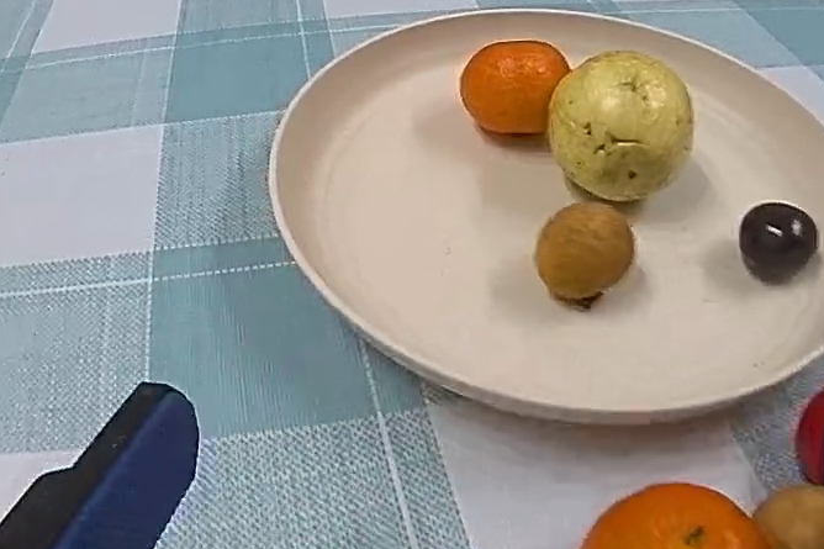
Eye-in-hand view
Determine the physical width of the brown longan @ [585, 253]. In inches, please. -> 1.2 inches.
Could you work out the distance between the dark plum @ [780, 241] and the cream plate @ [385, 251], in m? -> 0.120 meters.
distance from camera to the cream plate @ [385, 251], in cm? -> 22.9 centimeters.
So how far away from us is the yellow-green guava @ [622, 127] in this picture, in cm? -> 22.7 centimeters.
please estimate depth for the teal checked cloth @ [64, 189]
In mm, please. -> 241 millimeters.
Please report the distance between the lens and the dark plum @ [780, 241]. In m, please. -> 0.220 meters.
